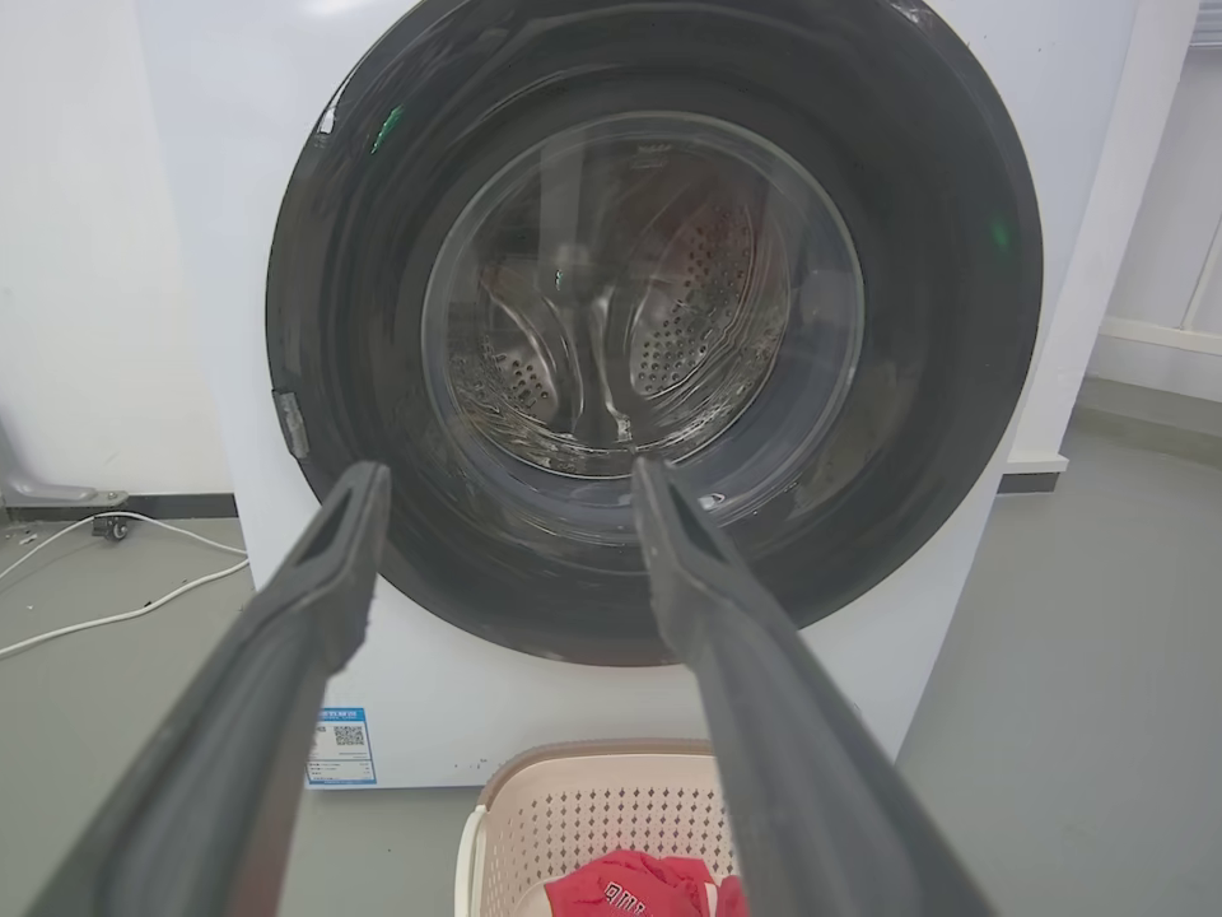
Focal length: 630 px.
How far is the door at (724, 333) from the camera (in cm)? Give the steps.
True span ≈ 49.3 cm
Edge pixels: (266, 333), (1035, 333)
Span in the image = 1035 - 266 = 769 px
Distance = focal length × true span / span in the image = 630 × 49.3 / 769 = 40.4 cm
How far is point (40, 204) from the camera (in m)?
0.93
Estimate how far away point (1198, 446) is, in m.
1.30
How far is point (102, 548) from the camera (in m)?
1.09
